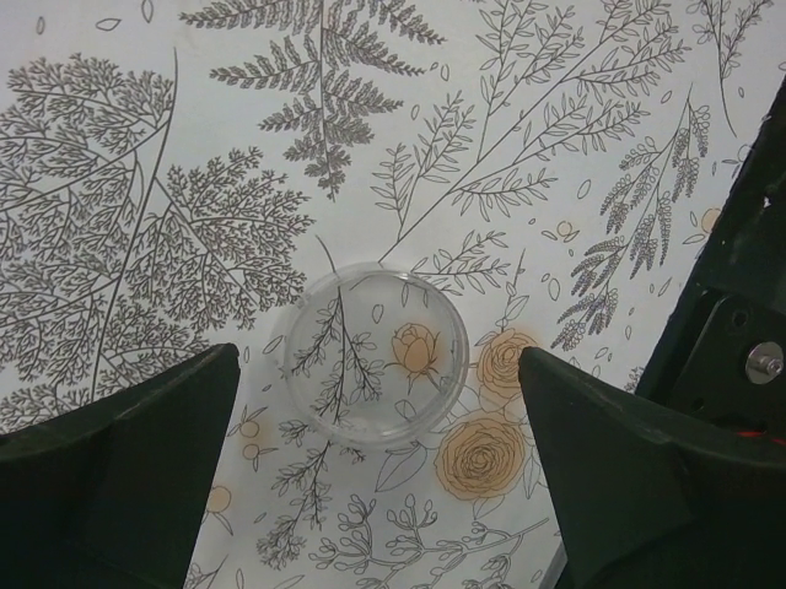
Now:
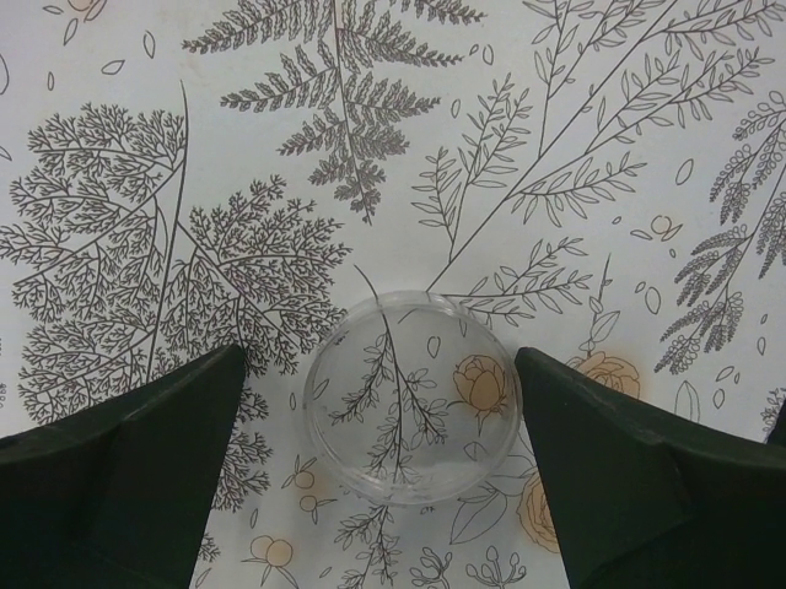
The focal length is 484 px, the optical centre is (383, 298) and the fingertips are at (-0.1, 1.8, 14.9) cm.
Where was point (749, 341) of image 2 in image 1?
[620, 328]
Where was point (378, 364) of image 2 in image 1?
[328, 326]
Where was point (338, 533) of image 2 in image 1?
[275, 480]
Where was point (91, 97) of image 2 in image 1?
[82, 48]
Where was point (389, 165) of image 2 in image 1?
[355, 151]
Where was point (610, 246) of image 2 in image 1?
[526, 241]
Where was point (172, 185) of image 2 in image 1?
[154, 143]
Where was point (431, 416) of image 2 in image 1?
[370, 375]
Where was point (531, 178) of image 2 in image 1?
[469, 178]
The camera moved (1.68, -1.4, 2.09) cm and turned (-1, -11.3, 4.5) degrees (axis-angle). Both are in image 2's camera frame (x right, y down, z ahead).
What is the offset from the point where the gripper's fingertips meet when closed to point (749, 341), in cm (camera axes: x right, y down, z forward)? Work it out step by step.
Match in image 1: (620, 328)
Lens distortion: small
With the camera's turn undone = (620, 328) rotated by (1, 11.3, -4.5) degrees = (754, 298)
Shift in y = 298 - 341 = -43 px
Pixels from centre = 298 - 298 = 0 px
Depth = (focal length * move down - pixels from centre * move ahead) / shift = (484 * (-1.4) - 0 * 2.09) / (-43) = (-677.6 - 0) / (-43) = -677.6 / (-43) = 15.8 cm
Right of the camera ~ 12.2 cm
Down from the camera ~ 1.4 cm
Offset = (right, down, depth) - fingertips = (12.2, 1.4, 15.8) - (-0.1, 1.8, 14.9) = (12.3, -0.4, 0.9) cm
Would closing now pinch that exact spot? no
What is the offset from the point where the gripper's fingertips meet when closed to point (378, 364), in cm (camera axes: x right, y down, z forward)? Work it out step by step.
Match in image 1: (328, 326)
Lens distortion: small
With the camera's turn undone = (328, 326) rotated by (1, 11.3, -4.5) degrees = (426, 318)
Shift in x = 426 - 378 = 48 px
Pixels from centre = 426 - 383 = 43 px
Depth = (focal length * move right - pixels from centre * move ahead) / shift = (484 * 1.68 - 43 * 2.09) / 48 = (813.12 - 89.87) / 48 = 723.25 / 48 = 15.1 cm
Right of the camera = (x - centre x) * depth / focal length = (378 - 383) * 15.1 / 484 = -0.2 cm
Down from the camera = (y - centre y) * depth / focal length = (364 - 298) * 15.1 / 484 = 2.1 cm
Offset = (right, down, depth) - fingertips = (-0.2, 2.1, 15.1) - (-0.1, 1.8, 14.9) = (-0.1, 0.3, 0.2) cm
Would closing now pinch that exact spot? yes
